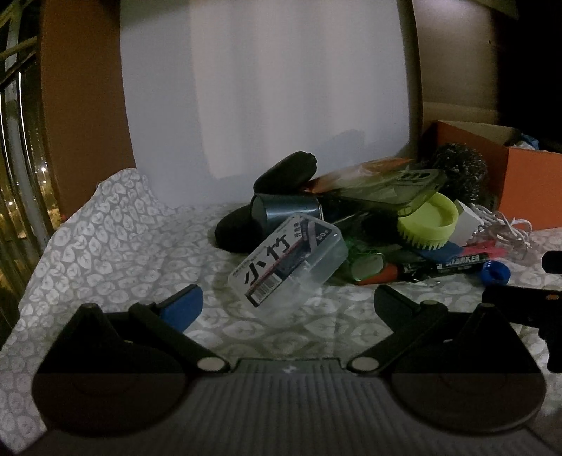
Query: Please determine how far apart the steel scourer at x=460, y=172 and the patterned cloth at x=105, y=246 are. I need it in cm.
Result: 44.4cm
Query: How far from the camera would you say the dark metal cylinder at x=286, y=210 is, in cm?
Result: 22.7cm
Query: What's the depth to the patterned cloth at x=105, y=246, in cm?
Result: 29.2cm
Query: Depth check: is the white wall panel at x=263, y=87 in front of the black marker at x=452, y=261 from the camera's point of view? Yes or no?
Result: no
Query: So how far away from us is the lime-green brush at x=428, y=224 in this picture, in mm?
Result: 195mm
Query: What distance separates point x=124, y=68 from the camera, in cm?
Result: 31.9cm
